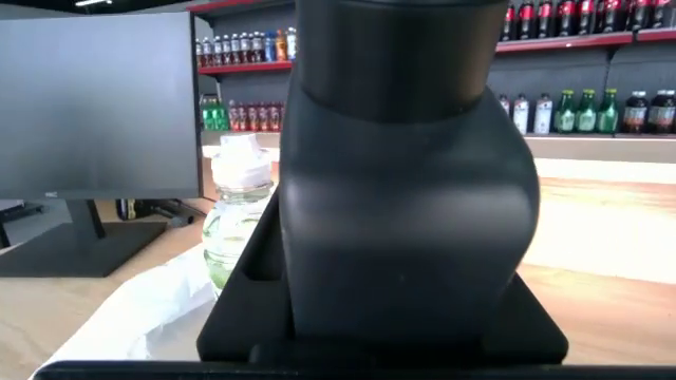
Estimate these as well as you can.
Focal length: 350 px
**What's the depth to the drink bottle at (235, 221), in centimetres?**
It's about 20.0 cm away.

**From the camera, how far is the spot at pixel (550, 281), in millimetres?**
Its depth is about 452 mm.

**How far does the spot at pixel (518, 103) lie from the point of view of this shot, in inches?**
About 64.6 in.

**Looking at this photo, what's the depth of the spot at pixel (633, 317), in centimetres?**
It's about 38.2 cm away.

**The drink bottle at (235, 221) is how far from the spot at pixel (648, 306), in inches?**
My estimate is 18.7 in.

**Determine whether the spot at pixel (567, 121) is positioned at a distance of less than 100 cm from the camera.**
nope

